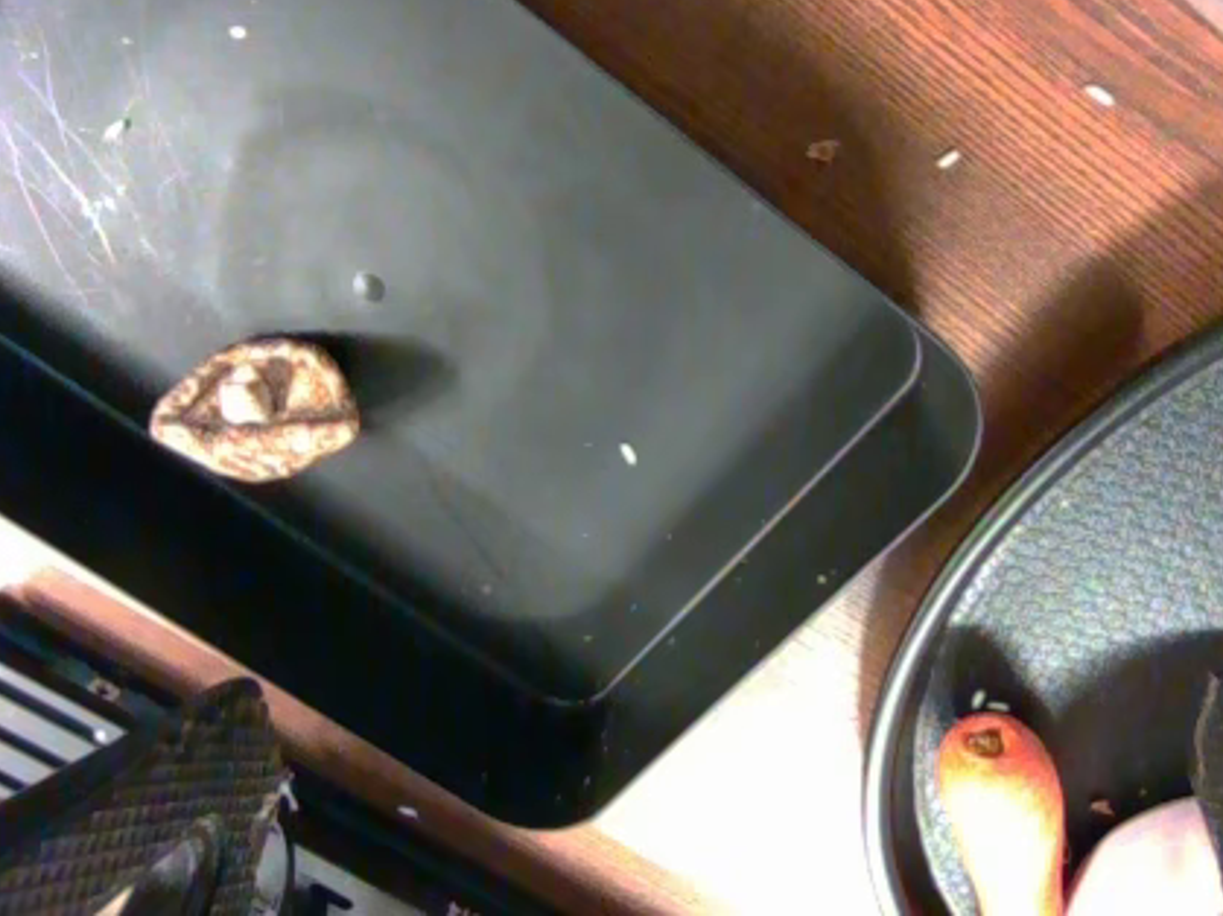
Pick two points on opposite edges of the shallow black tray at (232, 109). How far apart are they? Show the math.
Physical span ≈ 17.6 cm
Edges: (135, 592), (506, 2)
Apparent span = sqrt((506 - 135)^2 + (592 - 2)^2) = 697 px
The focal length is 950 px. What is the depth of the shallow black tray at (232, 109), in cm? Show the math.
Depth = focal length * physical span / apparent span = 950 * 17.6 / 697 = 24.0 cm
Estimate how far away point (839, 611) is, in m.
0.28
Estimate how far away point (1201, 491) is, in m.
0.25
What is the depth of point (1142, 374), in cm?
23.0
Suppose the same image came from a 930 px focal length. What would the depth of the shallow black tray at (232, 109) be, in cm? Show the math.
Depth = focal length * physical span / apparent span = 930 * 17.6 / 697 = 23.5 cm
